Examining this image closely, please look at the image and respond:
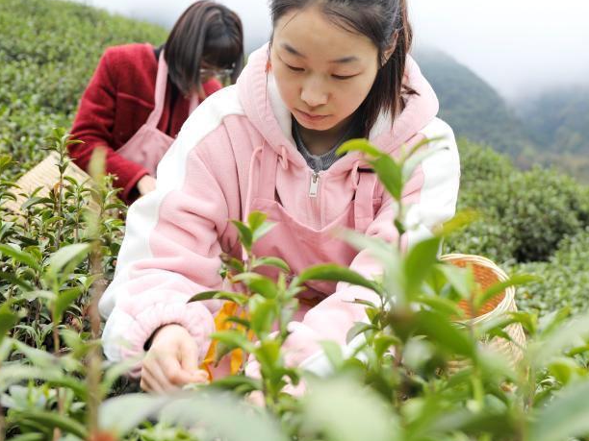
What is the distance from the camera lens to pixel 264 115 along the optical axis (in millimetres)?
2008

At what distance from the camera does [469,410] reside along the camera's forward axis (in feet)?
2.45

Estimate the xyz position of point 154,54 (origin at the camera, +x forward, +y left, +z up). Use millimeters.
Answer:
(3817, 698, 830)

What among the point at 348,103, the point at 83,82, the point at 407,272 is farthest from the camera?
the point at 83,82

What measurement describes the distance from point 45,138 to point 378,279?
9.17ft

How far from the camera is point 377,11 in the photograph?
1772mm

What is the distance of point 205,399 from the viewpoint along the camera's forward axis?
551 mm

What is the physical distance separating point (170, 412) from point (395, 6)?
4.67 feet

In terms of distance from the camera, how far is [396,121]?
206cm

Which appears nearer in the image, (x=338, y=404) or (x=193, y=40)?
(x=338, y=404)

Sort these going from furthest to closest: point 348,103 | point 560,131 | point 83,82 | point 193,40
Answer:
1. point 560,131
2. point 83,82
3. point 193,40
4. point 348,103

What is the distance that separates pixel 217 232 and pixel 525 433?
1.51 m

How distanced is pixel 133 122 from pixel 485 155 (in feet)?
15.1

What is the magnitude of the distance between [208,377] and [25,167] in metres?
2.10

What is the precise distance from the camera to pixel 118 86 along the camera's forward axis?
371 cm

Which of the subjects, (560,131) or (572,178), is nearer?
(572,178)

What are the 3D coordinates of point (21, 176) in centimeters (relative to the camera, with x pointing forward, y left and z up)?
(274, 97, 16)

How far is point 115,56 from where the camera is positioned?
3728mm

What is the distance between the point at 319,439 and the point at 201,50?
3002 millimetres

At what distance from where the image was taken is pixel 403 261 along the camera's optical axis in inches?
26.2

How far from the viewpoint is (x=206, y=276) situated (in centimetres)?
182

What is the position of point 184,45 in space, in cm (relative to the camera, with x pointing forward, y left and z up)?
(362, 52, 83)

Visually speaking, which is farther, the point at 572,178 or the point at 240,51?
the point at 572,178
